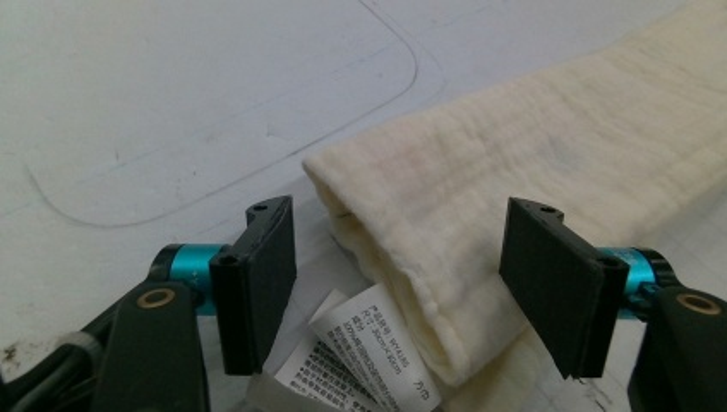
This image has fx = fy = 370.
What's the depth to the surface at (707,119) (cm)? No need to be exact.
14cm
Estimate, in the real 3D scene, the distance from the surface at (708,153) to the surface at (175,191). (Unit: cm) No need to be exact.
18cm
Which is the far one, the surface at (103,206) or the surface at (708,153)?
The surface at (708,153)
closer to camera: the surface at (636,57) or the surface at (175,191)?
The surface at (175,191)
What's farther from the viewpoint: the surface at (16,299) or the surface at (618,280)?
The surface at (16,299)
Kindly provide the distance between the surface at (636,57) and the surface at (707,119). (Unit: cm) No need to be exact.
4cm
